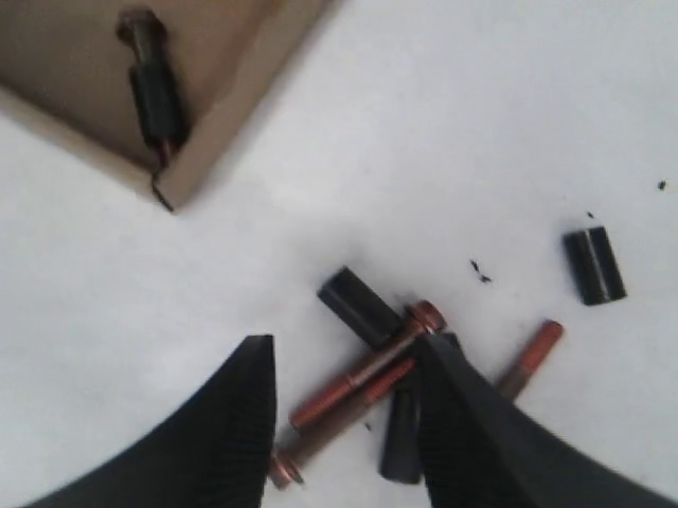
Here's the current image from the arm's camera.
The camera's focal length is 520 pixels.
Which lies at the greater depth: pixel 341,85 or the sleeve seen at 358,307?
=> pixel 341,85
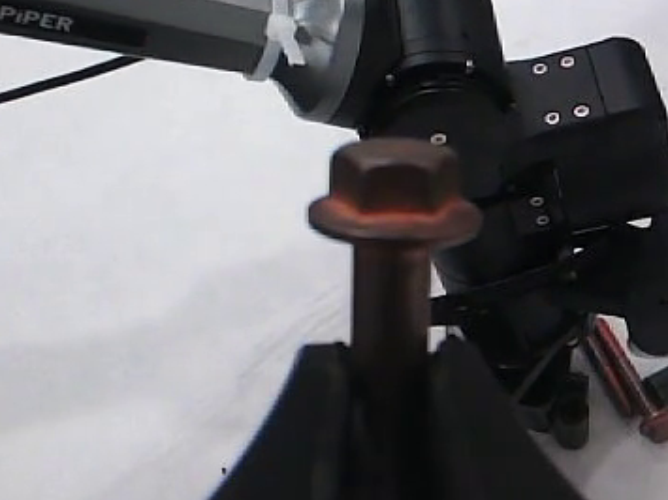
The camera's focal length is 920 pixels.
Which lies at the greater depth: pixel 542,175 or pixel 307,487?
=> pixel 542,175
